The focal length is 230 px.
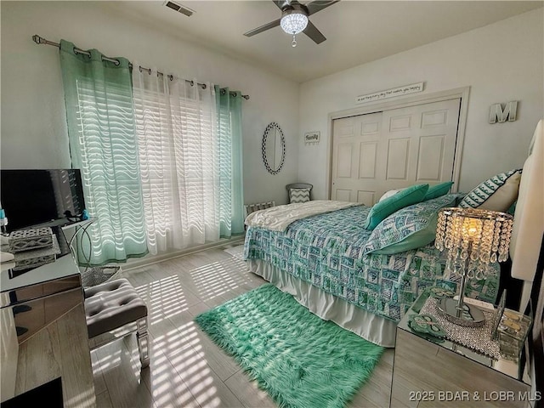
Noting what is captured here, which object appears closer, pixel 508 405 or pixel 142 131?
pixel 508 405

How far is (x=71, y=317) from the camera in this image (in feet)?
2.92

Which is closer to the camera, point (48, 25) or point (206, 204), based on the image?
point (48, 25)

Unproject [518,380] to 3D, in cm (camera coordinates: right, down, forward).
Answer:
(80, 57, 74)

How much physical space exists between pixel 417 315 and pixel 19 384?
1598mm

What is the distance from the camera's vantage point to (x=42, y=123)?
2072mm

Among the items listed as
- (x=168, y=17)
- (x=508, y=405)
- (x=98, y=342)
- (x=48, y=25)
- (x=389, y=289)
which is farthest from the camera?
(x=168, y=17)

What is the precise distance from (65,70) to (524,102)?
4586 mm

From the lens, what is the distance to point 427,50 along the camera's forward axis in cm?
295

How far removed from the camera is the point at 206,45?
302 cm

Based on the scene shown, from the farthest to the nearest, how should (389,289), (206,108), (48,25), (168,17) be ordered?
(206,108) > (168,17) > (48,25) > (389,289)

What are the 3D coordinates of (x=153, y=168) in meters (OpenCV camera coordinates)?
(-1.41, -0.42, 2.71)

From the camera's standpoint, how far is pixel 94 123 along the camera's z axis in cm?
226

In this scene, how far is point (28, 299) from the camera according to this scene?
775 mm

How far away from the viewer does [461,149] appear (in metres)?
2.83

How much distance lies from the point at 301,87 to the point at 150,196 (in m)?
3.43

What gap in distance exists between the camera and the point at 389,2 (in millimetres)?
2203

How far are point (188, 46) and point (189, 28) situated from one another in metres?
0.29

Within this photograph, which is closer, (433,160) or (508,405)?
(508,405)

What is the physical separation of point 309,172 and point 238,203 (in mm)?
1689

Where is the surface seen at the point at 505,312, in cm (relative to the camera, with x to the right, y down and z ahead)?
(106, 49, 103)

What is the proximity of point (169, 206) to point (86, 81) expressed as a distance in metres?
1.48

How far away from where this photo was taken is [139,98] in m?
2.53
